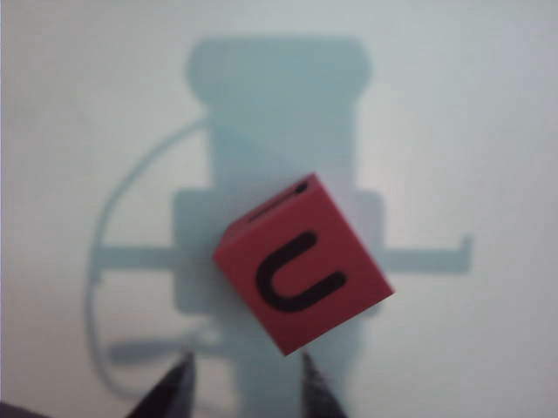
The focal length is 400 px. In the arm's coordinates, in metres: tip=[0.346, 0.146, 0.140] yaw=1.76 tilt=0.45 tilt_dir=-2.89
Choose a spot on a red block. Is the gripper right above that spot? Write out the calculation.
Red block: at (291, 256)
Going straight down, the gripper lands at: (267, 289)
Error right in the image ≈ 0.009 m
Error up in the image ≈ 0.014 m
Image right, in the arm's axes = (cos(yaw), sin(yaw)) = (cos(1.76), sin(1.76)) = (-0.188, 0.982)
Image up, in the arm's axes = (-sin(yaw), cos(yaw)) = (-0.982, -0.188)
Move = error right * image right + error up * image up = 0.009 * (-0.188, 0.982) + 0.014 * (-0.982, -0.188) = (-0.015, 0.006) m
Goal = tip + move = (0.346, 0.146) + (-0.015, 0.006) = (0.331, 0.152) m
Distance to move = sqrt((-0.015)^2 + 0.006^2) = 0.016 m
Lined up (within 0.02 m)? 0.016 < 0.02, so yes
